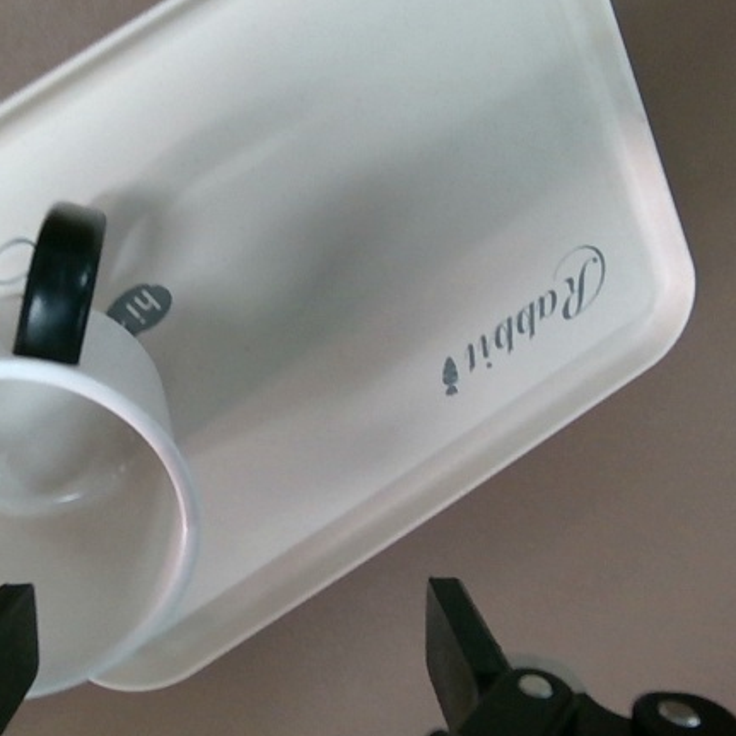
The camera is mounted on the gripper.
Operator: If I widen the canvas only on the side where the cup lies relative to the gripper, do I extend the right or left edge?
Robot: Left.
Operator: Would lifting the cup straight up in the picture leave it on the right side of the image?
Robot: No.
